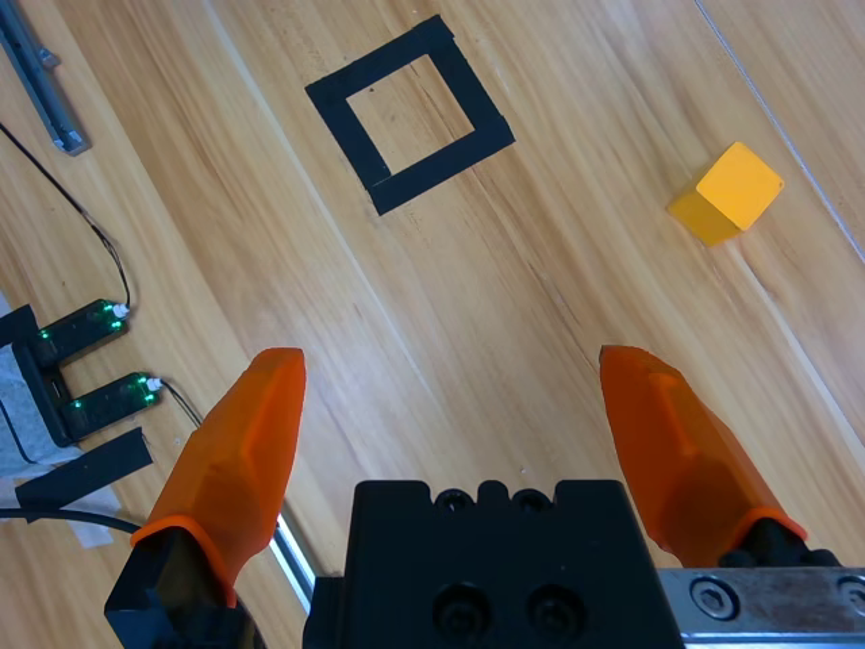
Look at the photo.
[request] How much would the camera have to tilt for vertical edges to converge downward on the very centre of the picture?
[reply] 5°
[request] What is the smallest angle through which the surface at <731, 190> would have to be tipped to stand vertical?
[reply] 89°
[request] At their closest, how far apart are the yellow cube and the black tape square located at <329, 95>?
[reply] 11 centimeters
